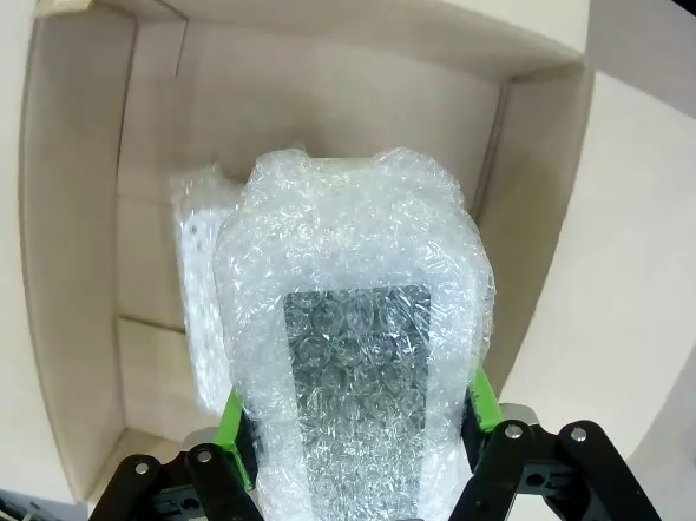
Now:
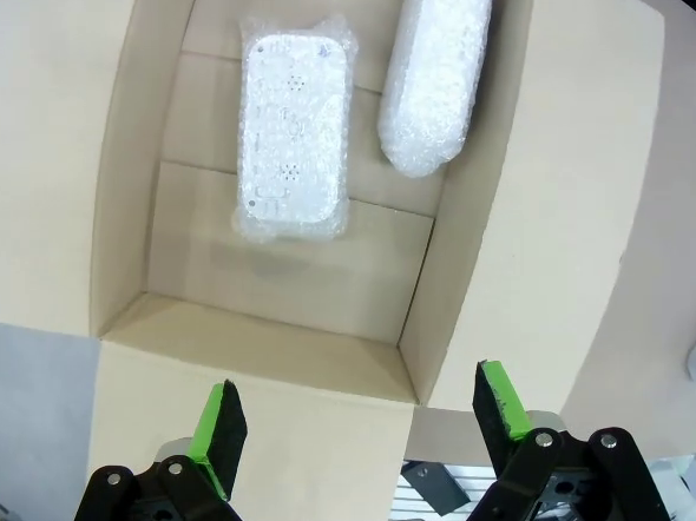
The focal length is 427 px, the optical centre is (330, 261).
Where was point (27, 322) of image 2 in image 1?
[16, 486]
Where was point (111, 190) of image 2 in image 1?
[61, 388]
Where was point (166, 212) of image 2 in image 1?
[133, 365]
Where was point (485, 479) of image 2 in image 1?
out of view
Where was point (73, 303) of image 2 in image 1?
[52, 479]
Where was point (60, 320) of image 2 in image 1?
[44, 488]
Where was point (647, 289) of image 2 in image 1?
[662, 411]
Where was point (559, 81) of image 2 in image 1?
[586, 301]
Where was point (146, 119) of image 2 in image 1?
[86, 295]
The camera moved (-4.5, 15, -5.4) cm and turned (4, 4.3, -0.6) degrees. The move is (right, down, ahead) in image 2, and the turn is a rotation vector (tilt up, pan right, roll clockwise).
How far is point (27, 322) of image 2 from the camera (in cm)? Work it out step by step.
Match in image 1: (16, 486)
Lens distortion: too large to triangulate
Depth ≈ 26.4 cm
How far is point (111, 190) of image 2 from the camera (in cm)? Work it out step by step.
Match in image 1: (61, 388)
Lens distortion: too large to triangulate
Depth ≈ 27.2 cm
